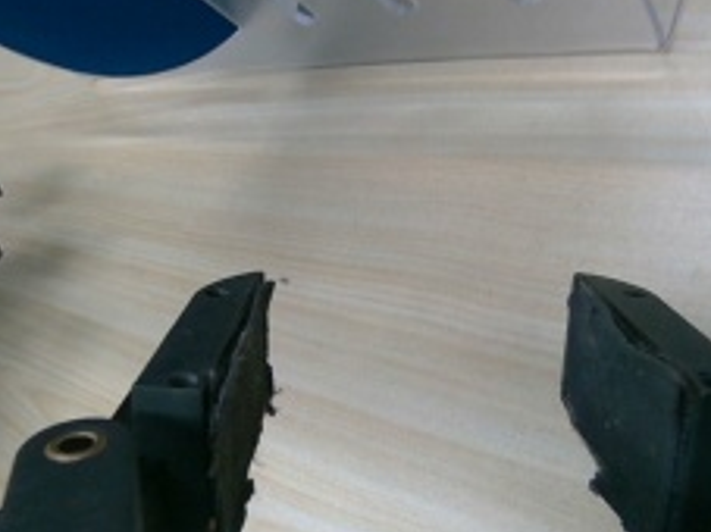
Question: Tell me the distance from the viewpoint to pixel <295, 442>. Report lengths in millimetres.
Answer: 208

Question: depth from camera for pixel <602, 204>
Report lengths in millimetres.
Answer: 176

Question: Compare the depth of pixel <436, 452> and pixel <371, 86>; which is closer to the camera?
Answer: pixel <436, 452>

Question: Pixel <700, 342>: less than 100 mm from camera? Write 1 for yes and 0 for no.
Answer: 1

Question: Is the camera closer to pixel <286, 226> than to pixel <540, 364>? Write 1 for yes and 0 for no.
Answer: 0

